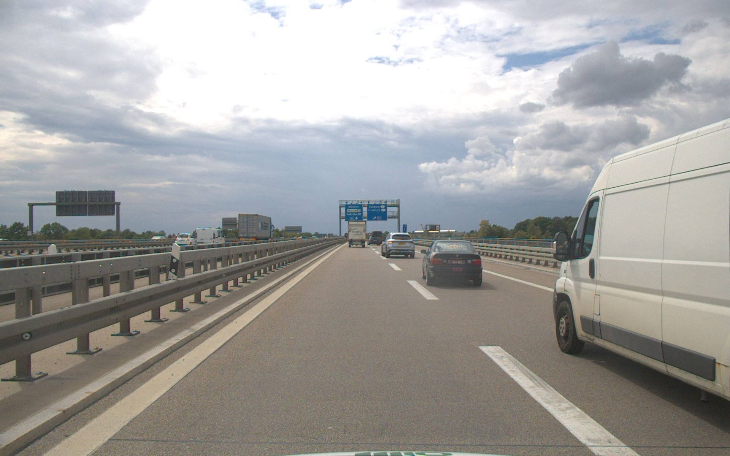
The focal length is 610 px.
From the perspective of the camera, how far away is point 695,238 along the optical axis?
511cm

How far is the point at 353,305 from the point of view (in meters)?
13.2

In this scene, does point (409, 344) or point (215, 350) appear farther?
point (409, 344)

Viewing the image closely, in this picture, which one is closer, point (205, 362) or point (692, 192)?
point (692, 192)

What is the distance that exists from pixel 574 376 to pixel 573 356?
1243 millimetres

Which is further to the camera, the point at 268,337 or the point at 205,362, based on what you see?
the point at 268,337

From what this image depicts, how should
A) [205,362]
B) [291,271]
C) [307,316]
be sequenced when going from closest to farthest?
[205,362]
[307,316]
[291,271]

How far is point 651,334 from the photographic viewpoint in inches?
229

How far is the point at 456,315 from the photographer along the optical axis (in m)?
11.5

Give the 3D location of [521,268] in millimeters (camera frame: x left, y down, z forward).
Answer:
(-6991, 1940, 28422)

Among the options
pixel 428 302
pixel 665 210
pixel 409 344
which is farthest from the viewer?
pixel 428 302

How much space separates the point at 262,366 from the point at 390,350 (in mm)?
1854

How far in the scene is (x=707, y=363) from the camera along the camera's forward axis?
490 cm

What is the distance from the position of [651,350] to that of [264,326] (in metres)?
6.12

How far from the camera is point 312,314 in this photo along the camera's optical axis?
11.7 m

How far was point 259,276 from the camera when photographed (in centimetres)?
2033

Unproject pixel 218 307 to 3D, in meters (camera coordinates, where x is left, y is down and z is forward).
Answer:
(2.95, 1.54, 11.88)

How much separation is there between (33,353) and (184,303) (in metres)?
6.50

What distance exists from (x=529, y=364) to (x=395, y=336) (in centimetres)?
233

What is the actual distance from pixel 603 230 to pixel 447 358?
235 centimetres

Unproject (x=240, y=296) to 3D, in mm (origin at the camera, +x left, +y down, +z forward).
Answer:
(2961, 1571, 13893)

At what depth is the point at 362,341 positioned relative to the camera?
8.81 metres

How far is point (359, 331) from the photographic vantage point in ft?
31.8
